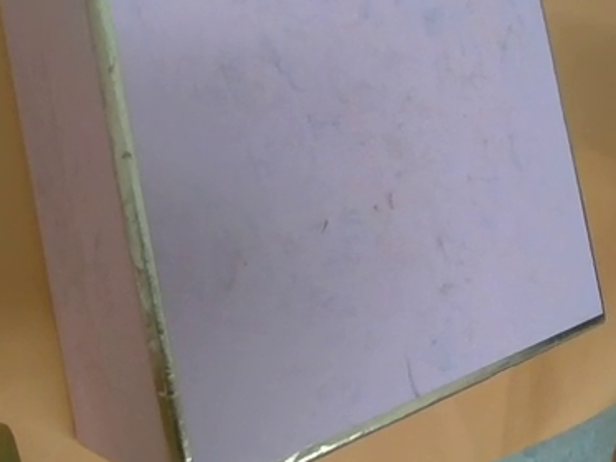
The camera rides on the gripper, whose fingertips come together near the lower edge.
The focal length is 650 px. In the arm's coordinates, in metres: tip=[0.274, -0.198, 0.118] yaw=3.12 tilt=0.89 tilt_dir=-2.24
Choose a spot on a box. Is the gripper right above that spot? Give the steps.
Box: at (306, 187)
Going straight down, the gripper lands at: (209, 423)
Error right in the image ≈ 0.022 m
Error up in the image ≈ 0.048 m
Image right, in the arm's axes = (cos(yaw), sin(yaw)) = (cos(3.12), sin(3.12)) = (-1.000, 0.022)
Image up, in the arm's axes = (-sin(yaw), cos(yaw)) = (-0.022, -1.000)
Move = error right * image right + error up * image up = 0.022 * (-1.000, 0.022) + 0.048 * (-0.022, -1.000) = (-0.023, -0.048) m
New position = tip + move = (0.274, -0.198) + (-0.023, -0.048) = (0.251, -0.246) m
Distance to move = sqrt((-0.023)^2 + (-0.048)^2) = 0.053 m
Lined up (within 0.02 m)? 0.053 >= 0.02, so no
